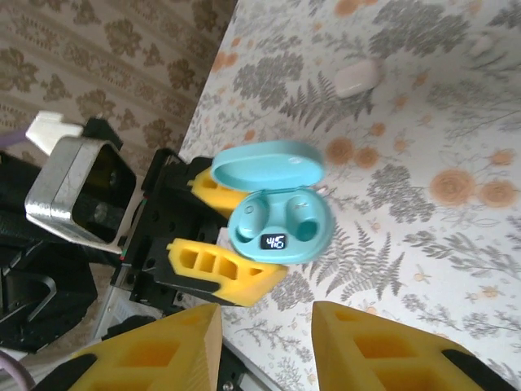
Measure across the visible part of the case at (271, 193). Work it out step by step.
True span ~ 6.0 cm
Endpoints: (262, 142), (285, 263)
Span in the image = sqrt((285 - 262)**2 + (263 - 142)**2) = 123 px
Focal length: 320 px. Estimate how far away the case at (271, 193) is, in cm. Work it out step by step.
Depth = focal length * true span / span in the image = 320 * 6.0 / 123 = 15.6 cm
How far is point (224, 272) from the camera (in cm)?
17.1
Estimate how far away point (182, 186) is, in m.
0.198
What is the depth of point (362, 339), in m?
0.071
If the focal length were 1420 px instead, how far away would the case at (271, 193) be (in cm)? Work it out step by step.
Depth = focal length * true span / span in the image = 1420 * 6.0 / 123 = 69.3 cm
